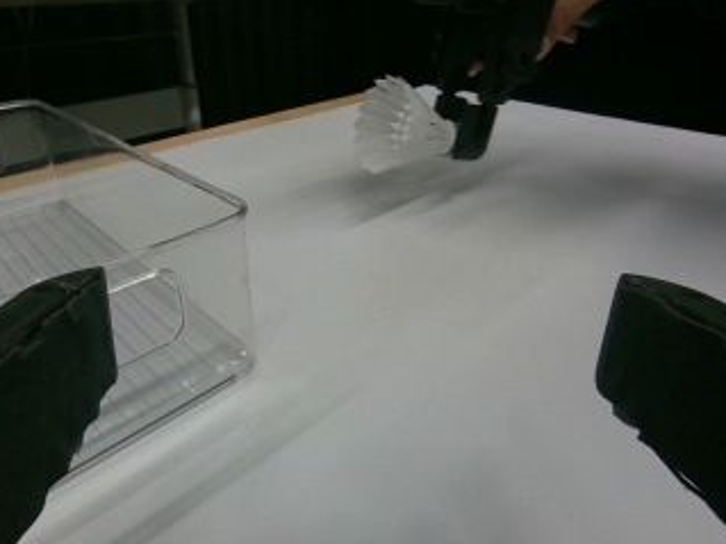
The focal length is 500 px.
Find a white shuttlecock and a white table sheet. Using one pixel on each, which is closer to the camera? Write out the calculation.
White shuttlecock: at (403, 135), depth ≈ 32.9 cm
White table sheet: at (415, 426), depth ≈ 19.8 cm
Compare the depths: 19.8 < 32.9
Closer: white table sheet
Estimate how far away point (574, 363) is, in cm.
22.8
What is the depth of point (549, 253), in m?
0.314
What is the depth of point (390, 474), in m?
0.179
